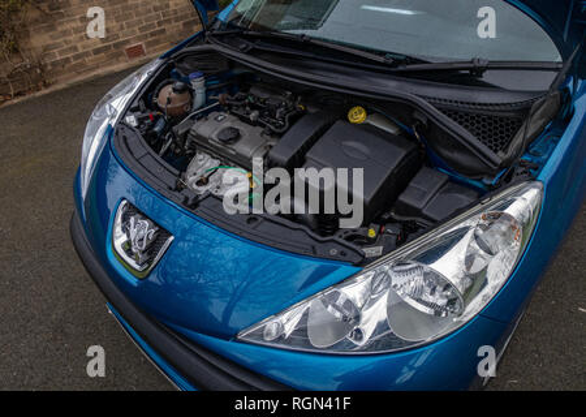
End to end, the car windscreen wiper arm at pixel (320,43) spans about 58cm.
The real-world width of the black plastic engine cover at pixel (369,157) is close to 27cm.
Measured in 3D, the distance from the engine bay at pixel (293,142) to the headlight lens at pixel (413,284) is 55cm.
